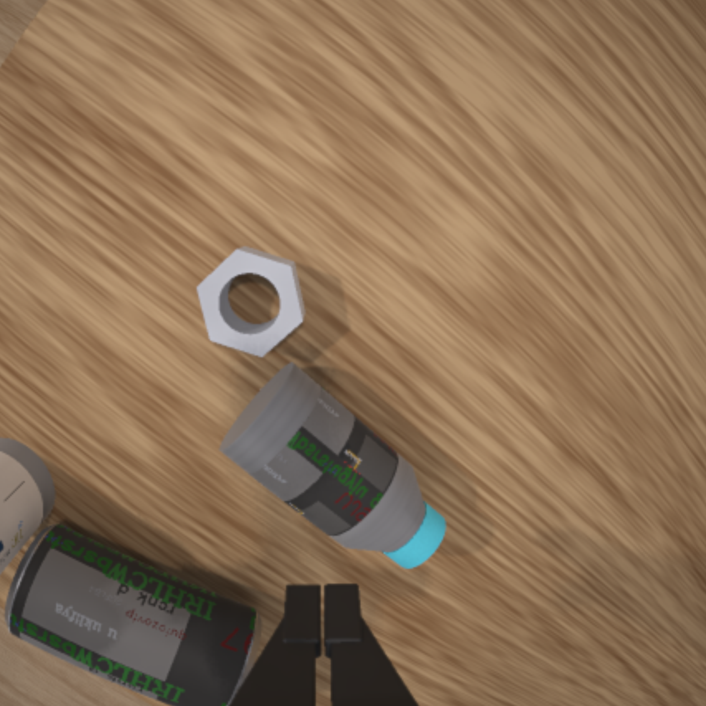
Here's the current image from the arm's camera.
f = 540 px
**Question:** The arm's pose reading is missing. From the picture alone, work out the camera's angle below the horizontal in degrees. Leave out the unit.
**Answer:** 75

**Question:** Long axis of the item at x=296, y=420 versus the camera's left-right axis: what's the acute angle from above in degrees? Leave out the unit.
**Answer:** 43

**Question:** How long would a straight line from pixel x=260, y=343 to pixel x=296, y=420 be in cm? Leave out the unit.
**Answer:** 3.6

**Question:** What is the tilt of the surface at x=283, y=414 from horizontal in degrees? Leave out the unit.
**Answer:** 32

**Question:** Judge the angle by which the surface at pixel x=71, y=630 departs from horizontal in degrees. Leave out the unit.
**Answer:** 21

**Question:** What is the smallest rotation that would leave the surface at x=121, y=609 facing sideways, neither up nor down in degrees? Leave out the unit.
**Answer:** 33

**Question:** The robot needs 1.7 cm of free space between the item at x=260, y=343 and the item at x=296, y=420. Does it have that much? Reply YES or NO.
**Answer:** NO

